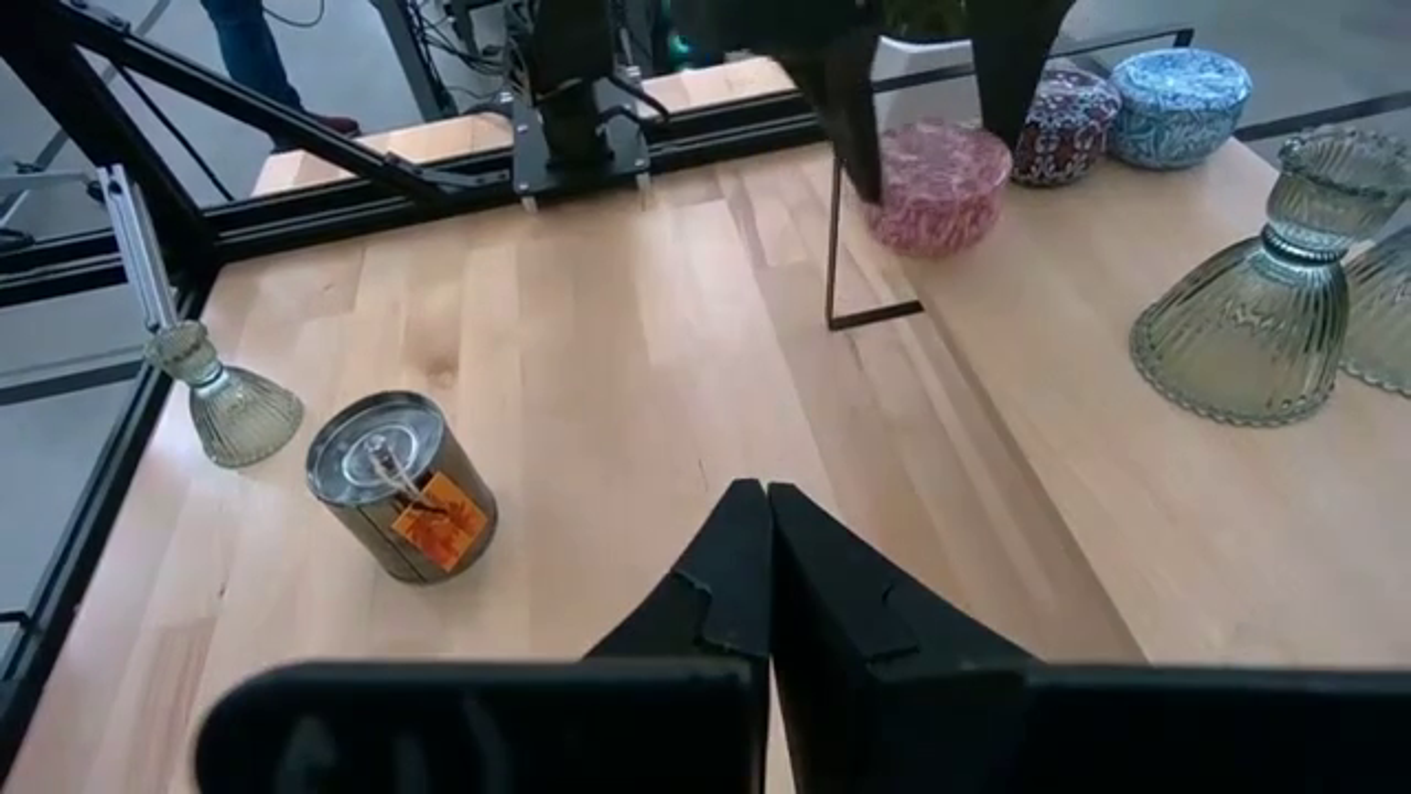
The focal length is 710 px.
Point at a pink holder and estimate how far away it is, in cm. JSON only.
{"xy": [949, 162], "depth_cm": 29.5}
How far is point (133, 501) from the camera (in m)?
0.49
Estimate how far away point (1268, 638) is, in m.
0.21
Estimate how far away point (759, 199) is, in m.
0.63
